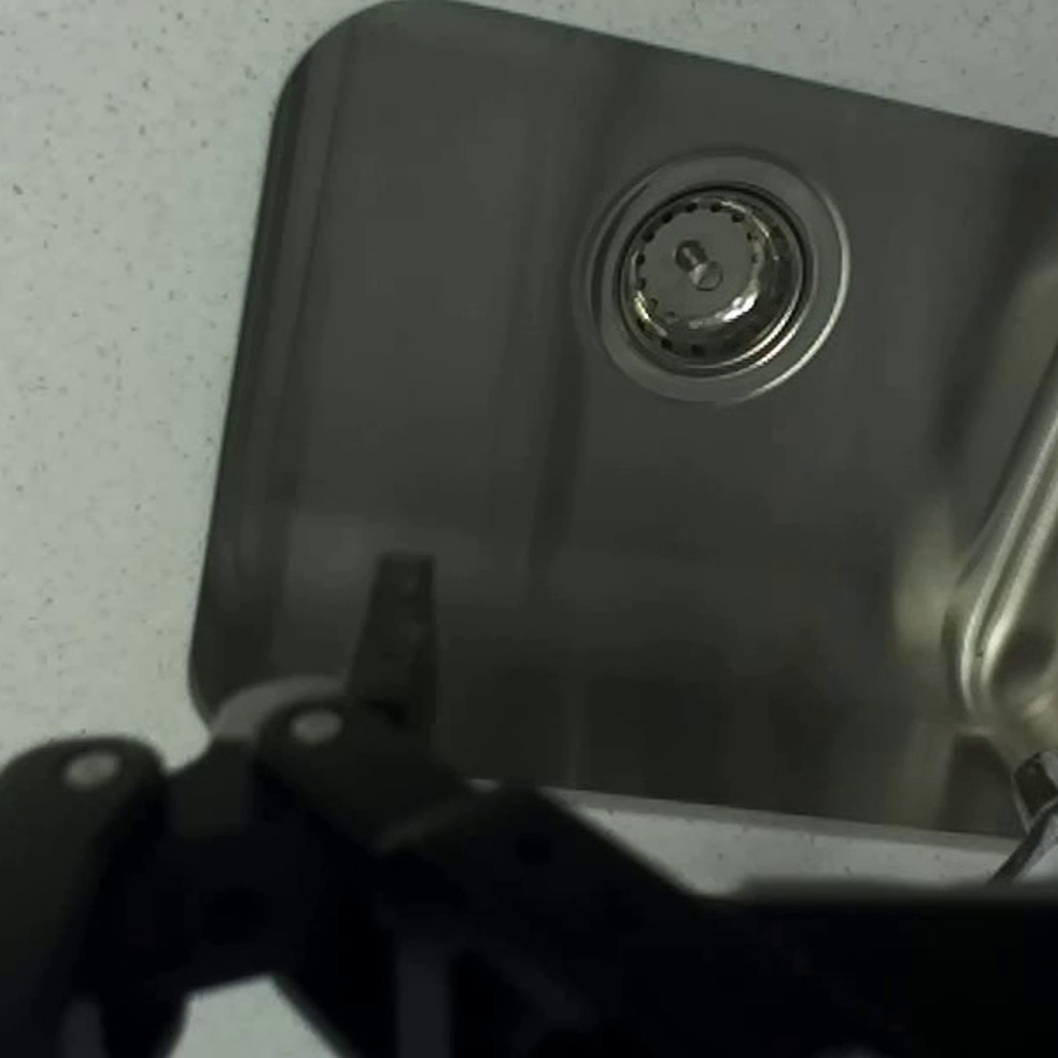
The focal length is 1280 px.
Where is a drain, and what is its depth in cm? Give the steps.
Position in the image: (719, 265)
Edges: (585, 277), (845, 277)
Size in the image = 845 − 585 = 260 px
True size ≈ 11.4 cm
Depth = focal length × true size / size in the image = 1280 × 11.4 / 260 = 56.1 cm
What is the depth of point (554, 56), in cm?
48.5
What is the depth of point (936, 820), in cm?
53.6
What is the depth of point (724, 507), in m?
0.596
